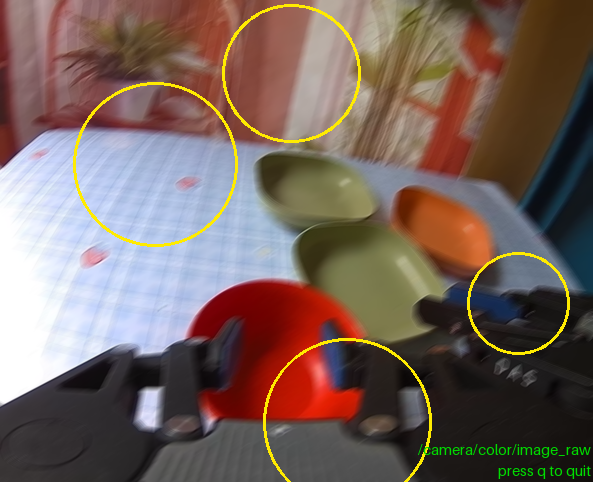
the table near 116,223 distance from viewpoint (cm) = 30.1
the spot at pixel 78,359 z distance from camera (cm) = 18.9
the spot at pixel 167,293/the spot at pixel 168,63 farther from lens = spot at pixel 168,63
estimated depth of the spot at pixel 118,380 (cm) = 6.9
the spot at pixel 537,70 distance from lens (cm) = 45.9
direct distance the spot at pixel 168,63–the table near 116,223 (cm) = 33.1
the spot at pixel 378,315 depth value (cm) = 28.1
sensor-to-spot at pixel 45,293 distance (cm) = 21.9
